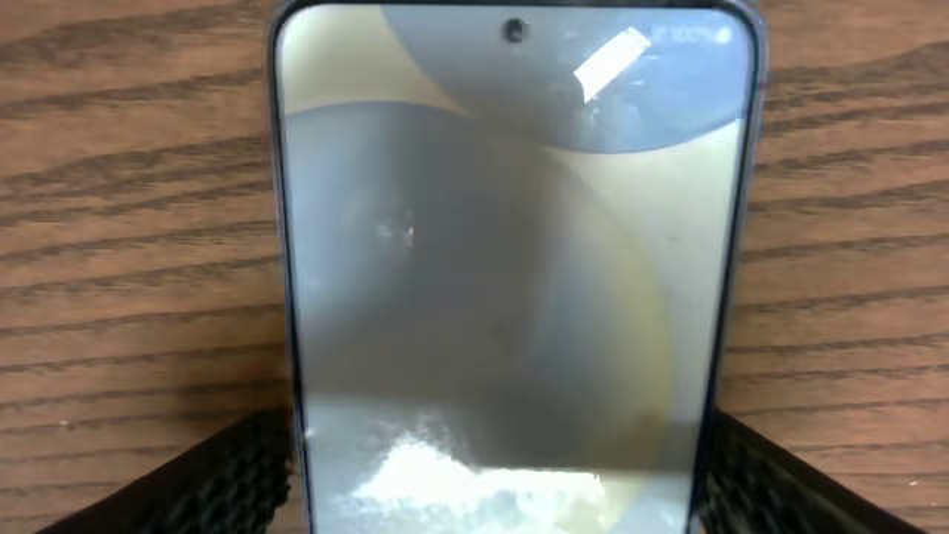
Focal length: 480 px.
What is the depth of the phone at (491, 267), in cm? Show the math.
True size ≈ 7.4 cm
Opposite edges: (286, 267), (734, 267)
Apparent size = 734 − 286 = 448 px
Distance = focal length × true size ÷ apparent size = 480 × 7.4 ÷ 448 = 7.9 cm
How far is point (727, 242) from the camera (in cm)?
7.8
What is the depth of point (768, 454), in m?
0.07
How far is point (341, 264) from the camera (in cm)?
7.9
